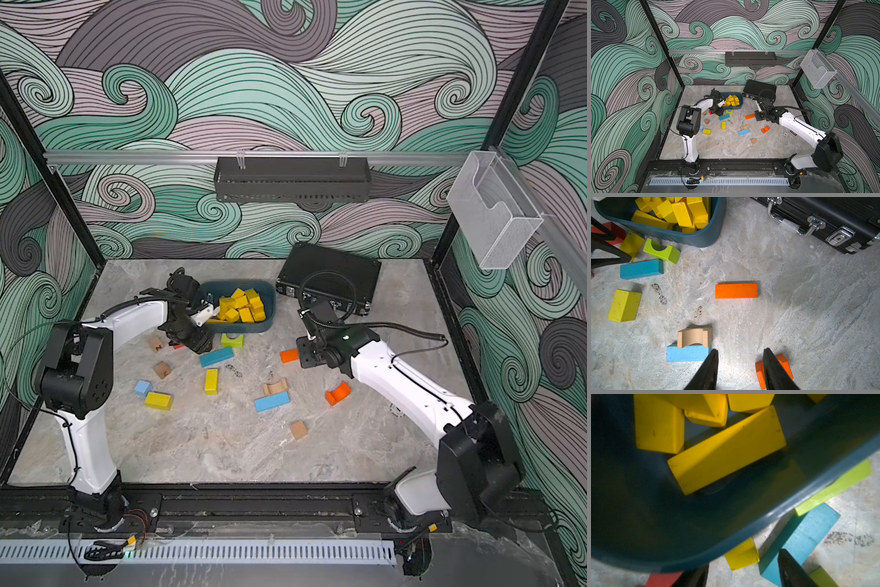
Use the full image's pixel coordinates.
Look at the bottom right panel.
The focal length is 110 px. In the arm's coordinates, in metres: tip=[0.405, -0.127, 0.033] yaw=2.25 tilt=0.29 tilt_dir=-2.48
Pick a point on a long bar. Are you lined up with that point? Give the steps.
Long bar: pixel (726, 449)
Spot straight below the gripper: (743, 545)
Offset right in the image: about -0.014 m
Offset up in the image: about 0.080 m
Image right, in the arm's axes = (cos(yaw), sin(yaw)) = (cos(2.25), sin(2.25)) = (-0.628, 0.778)
Image up, in the arm's axes = (-sin(yaw), cos(yaw)) = (-0.778, -0.628)
Move = offset right * image right + offset up * image up = -0.014 * (-0.628, 0.778) + 0.080 * (-0.778, -0.628) = (-0.053, -0.061) m
New position = tip + move = (0.405, -0.127) + (-0.053, -0.061) = (0.352, -0.188) m
Distance to move = sqrt((-0.053)^2 + (-0.061)^2) = 0.081 m
Lined up (within 0.02 m)? 0.081 >= 0.02, so no
